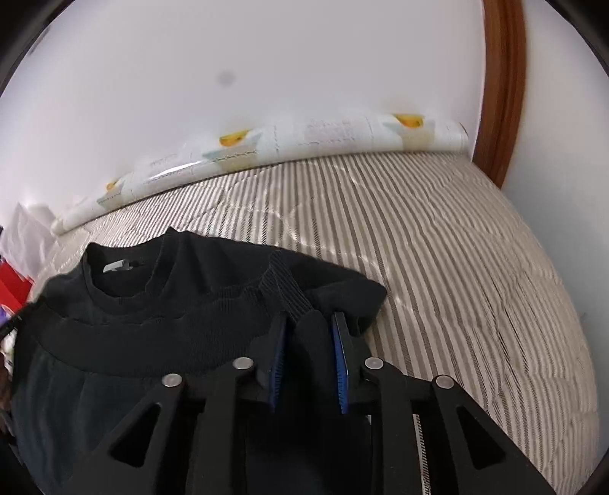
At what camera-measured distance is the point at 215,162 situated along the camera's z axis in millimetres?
284

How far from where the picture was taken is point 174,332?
151 mm

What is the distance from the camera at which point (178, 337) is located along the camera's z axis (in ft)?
0.483

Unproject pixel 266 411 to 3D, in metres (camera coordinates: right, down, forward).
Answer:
(-0.013, 0.048, 0.062)

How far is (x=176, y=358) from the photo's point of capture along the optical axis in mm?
137

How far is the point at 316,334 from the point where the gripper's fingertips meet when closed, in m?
0.016

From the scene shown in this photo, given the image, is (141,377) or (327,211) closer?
(141,377)

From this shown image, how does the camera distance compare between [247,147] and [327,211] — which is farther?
[247,147]

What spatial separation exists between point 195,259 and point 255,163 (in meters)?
0.163

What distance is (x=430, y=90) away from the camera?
0.258 meters

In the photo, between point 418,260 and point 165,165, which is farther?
point 165,165

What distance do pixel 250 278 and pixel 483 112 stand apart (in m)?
0.451

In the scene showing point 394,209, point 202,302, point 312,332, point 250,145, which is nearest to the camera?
point 312,332

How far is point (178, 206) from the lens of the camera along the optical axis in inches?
11.08

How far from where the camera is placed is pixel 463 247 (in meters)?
0.184

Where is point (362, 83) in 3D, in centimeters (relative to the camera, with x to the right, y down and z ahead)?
(7.6, -24.3, 25.8)

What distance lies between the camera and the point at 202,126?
0.930ft

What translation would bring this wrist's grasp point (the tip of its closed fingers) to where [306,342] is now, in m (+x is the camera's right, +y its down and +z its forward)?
(-0.002, 0.006, -0.018)

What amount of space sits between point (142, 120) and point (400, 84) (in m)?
0.391

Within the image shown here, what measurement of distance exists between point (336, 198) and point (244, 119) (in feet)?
0.606

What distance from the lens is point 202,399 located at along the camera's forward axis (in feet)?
0.197

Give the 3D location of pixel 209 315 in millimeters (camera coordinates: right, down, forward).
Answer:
(-71, 42, 157)

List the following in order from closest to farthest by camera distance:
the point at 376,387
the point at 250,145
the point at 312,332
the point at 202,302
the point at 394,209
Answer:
1. the point at 376,387
2. the point at 312,332
3. the point at 202,302
4. the point at 394,209
5. the point at 250,145

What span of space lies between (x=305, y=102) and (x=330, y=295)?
0.273 metres

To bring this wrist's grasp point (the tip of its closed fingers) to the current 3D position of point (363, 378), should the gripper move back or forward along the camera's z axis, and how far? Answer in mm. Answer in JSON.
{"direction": "back", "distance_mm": 55}

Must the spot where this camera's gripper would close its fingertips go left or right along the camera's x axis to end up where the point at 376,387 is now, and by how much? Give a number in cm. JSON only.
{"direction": "right", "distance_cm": 2.2}

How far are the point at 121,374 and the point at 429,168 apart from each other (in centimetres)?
40.6
